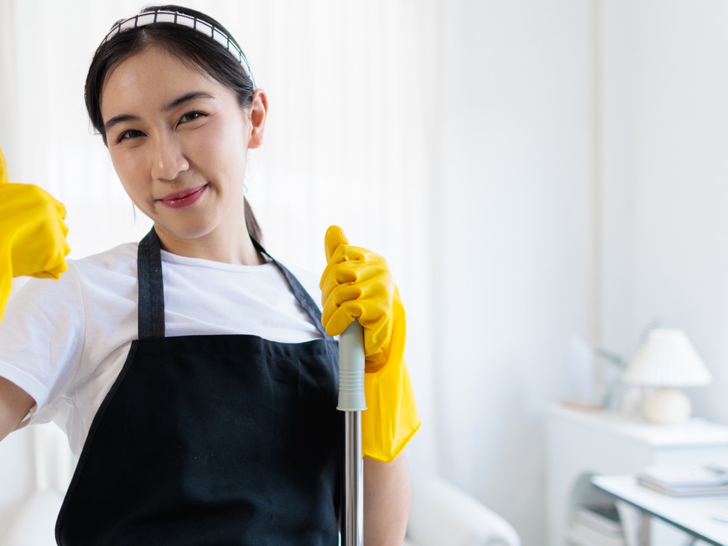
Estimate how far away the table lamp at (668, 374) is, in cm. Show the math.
Edges: (667, 328), (667, 424)
Physical size ≈ 29.1 cm
Size in pixels = 424 - 328 = 96 px
Focal length ≈ 790 px
Distance from the camera = focal length × physical size / size in pixels = 790 × 29.1 / 96 = 239.5 cm
